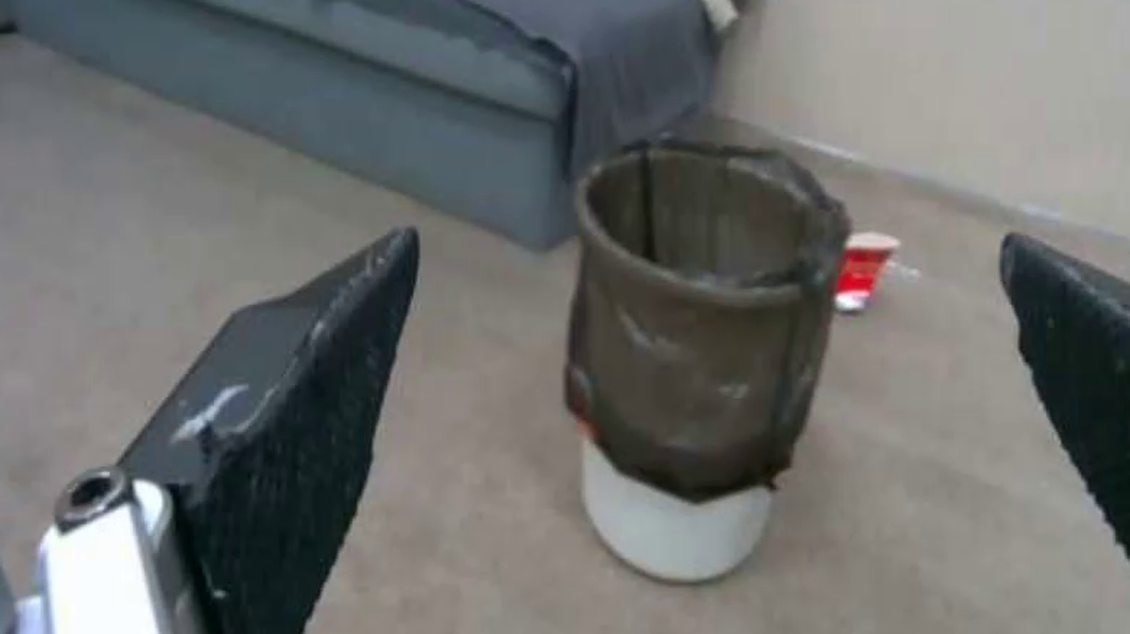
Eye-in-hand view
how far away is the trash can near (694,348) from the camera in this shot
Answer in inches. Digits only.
21
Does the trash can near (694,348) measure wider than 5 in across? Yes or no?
yes
